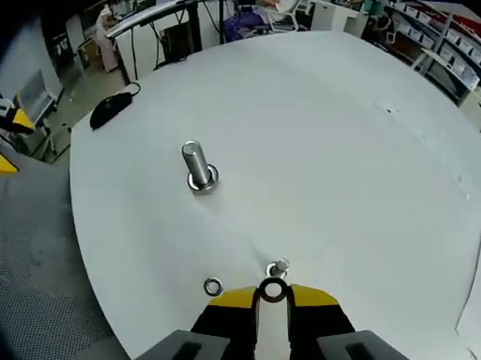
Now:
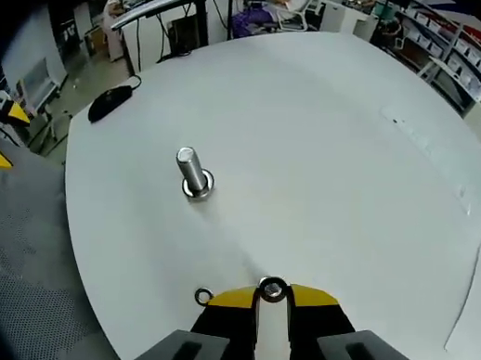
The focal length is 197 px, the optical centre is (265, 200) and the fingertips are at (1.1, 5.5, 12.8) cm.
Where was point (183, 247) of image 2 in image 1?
[190, 240]
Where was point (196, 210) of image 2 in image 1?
[201, 203]
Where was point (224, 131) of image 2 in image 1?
[224, 129]
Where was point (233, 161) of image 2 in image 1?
[235, 157]
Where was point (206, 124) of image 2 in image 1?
[207, 124]
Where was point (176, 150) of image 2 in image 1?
[181, 144]
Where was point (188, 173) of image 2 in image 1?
[193, 165]
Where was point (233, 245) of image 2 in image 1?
[239, 237]
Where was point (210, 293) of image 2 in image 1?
[219, 283]
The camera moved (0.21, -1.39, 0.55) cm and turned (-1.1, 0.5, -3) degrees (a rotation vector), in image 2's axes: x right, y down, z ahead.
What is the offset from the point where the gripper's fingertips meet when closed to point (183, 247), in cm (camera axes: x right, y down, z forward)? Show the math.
In image 1: (190, 240)
Lens distortion: too large to triangulate
Depth by eye ≈ 18.7 cm
Right of the camera ≈ -8.6 cm
Down from the camera ≈ 4.9 cm
Offset = (right, down, depth) - fingertips = (-8.6, 4.9, 18.7) - (1.1, 5.5, 12.8) = (-9.7, -0.6, 5.9) cm
Between the fingers? no
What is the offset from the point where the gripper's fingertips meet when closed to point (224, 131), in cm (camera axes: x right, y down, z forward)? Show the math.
In image 1: (224, 129)
Lens distortion: small
Corrected for the turn = (224, 129) rotated by (1.1, -0.5, 3) degrees = (226, 122)
Parallax in y = 122 - 131 = -9 px, too small to triangulate
Depth by eye ≈ 25.8 cm
Right of the camera ≈ -5.8 cm
Down from the camera ≈ -9.7 cm
Offset = (right, down, depth) - fingertips = (-5.8, -9.7, 25.8) - (1.1, 5.5, 12.8) = (-6.9, -15.2, 13.0) cm
Between the fingers? no
